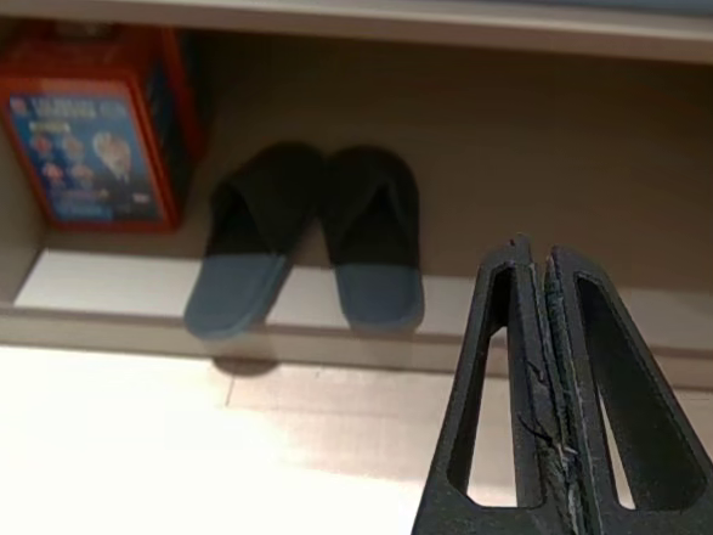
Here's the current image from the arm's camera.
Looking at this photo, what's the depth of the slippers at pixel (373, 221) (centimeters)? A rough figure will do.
84 centimeters
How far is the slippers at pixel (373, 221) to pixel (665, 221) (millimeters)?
327 millimeters
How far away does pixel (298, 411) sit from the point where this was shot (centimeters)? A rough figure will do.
82 centimeters
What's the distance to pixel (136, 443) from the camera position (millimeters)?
813 millimeters
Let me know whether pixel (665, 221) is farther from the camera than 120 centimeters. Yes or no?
No
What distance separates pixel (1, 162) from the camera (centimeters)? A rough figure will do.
81 centimeters
